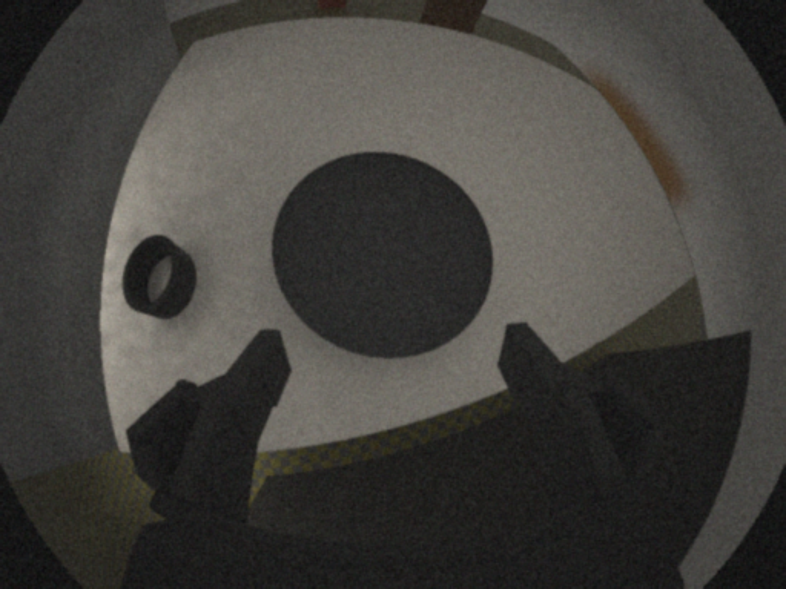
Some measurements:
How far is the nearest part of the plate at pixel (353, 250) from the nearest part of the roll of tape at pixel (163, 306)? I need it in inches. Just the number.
4.4

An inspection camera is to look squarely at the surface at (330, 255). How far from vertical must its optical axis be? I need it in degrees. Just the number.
0

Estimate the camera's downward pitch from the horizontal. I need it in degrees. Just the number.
72

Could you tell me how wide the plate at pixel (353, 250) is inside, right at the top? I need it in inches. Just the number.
10.3

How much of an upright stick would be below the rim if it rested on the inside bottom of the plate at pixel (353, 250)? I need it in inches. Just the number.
1.2

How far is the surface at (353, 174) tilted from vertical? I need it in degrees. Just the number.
62

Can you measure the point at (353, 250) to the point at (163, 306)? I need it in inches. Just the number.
9.3

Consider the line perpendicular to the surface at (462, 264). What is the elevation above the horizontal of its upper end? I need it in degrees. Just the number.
69

